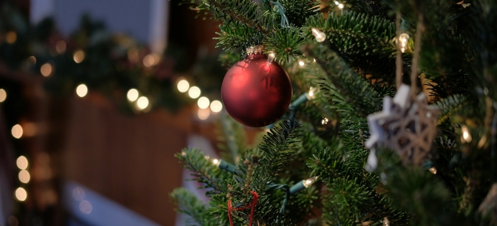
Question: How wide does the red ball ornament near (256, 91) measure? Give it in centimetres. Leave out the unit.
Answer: 7.2

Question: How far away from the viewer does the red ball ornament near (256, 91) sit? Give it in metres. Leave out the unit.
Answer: 0.664

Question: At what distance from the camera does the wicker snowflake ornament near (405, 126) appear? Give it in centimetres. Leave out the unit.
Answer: 56.5

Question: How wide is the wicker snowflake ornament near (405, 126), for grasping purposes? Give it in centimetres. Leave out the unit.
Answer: 6.8

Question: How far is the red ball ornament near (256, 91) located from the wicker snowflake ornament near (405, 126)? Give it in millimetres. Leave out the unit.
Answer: 163

